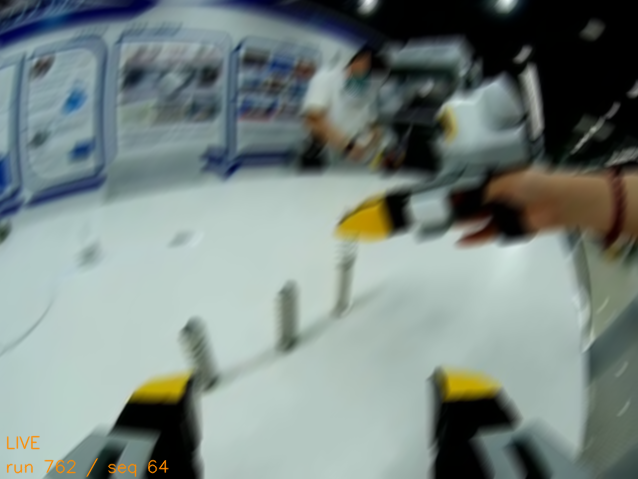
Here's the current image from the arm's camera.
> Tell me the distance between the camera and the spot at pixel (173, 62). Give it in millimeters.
1530 mm
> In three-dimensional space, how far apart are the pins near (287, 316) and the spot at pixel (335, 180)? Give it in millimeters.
1008 mm
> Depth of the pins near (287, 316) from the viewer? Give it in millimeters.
207 mm
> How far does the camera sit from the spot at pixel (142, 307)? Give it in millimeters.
244 mm
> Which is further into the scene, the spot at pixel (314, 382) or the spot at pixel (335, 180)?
the spot at pixel (335, 180)
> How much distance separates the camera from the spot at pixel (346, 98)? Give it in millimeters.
1343 mm
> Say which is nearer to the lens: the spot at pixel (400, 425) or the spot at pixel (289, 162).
the spot at pixel (400, 425)
